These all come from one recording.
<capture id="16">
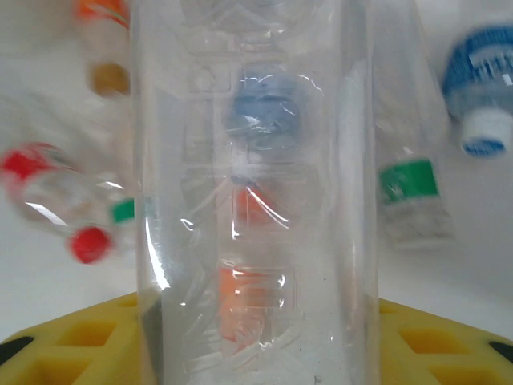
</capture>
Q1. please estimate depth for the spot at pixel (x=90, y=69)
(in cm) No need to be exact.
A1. 34

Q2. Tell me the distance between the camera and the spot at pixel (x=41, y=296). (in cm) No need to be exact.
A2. 29

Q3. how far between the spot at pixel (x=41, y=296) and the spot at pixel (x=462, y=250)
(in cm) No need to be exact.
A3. 36

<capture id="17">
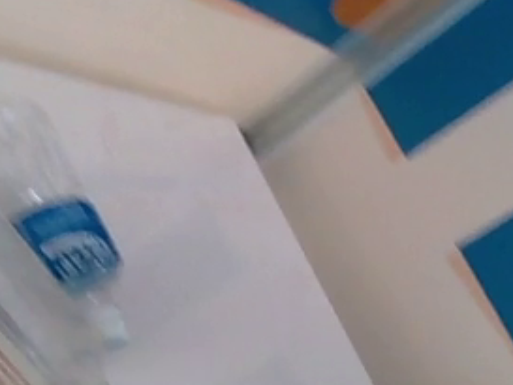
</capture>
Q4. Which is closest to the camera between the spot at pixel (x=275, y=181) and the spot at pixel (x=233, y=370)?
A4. spot at pixel (x=233, y=370)

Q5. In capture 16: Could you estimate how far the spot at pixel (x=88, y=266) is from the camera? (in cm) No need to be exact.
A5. 29

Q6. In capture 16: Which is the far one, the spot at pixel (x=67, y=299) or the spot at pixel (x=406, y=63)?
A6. spot at pixel (x=67, y=299)

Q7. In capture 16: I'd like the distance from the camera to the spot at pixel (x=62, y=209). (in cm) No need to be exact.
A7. 27

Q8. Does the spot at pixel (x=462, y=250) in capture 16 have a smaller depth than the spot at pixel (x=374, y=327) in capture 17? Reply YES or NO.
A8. YES.

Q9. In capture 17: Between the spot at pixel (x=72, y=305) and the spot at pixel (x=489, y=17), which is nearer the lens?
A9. spot at pixel (x=72, y=305)

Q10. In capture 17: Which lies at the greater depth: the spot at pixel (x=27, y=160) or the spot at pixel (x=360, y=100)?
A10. spot at pixel (x=360, y=100)

